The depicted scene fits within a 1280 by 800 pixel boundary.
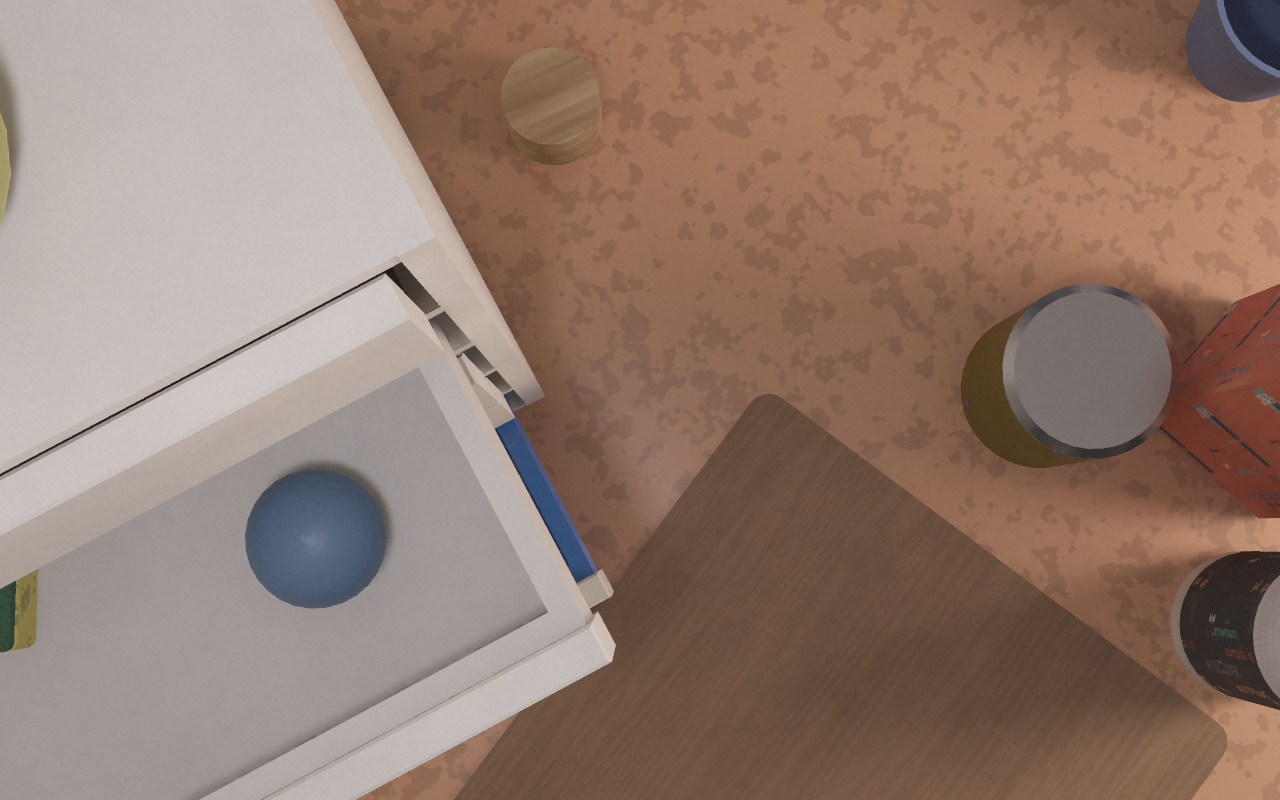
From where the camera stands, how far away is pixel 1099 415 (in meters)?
0.768

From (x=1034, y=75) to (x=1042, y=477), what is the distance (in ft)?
0.638

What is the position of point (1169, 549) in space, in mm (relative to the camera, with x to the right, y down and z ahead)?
(251, 71, 873)

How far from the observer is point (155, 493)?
0.473 metres

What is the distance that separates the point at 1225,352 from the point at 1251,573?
0.097m

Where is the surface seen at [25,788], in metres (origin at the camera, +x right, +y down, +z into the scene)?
(-0.193, 0.122, 0.579)

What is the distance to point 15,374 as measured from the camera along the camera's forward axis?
1.335ft

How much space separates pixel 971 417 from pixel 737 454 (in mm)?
111

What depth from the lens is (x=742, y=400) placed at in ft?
2.882

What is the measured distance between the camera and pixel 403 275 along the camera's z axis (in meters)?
0.501

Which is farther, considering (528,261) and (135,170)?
(528,261)

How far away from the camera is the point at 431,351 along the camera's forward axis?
483 millimetres

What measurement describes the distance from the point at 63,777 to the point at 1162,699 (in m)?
0.516

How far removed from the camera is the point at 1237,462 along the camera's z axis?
82.0 cm

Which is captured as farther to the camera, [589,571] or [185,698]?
[589,571]

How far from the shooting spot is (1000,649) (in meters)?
0.868

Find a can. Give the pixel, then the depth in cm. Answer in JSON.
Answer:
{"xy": [1070, 378], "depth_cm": 76.9}

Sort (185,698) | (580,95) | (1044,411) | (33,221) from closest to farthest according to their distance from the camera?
(33,221) → (185,698) → (1044,411) → (580,95)
